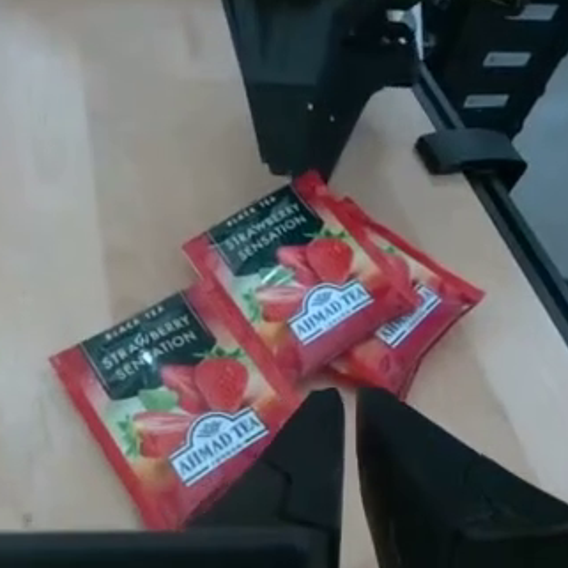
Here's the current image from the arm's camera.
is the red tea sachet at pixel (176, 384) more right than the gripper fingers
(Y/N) N
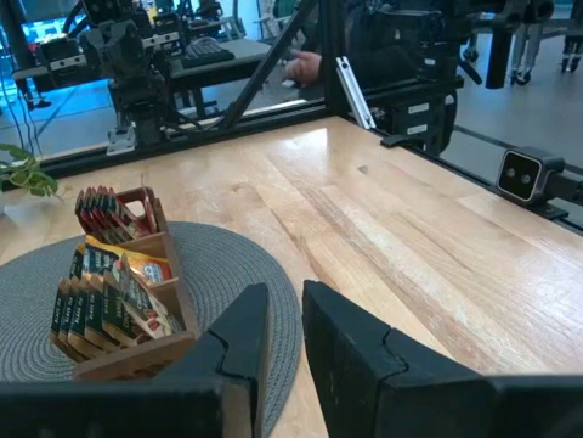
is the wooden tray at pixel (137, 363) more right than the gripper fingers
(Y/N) N
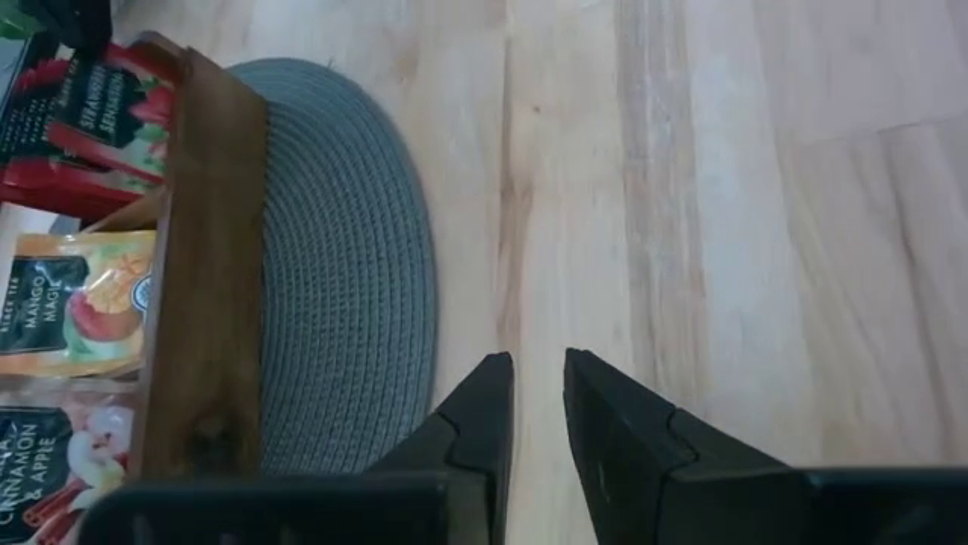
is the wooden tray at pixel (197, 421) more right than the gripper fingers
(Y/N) N
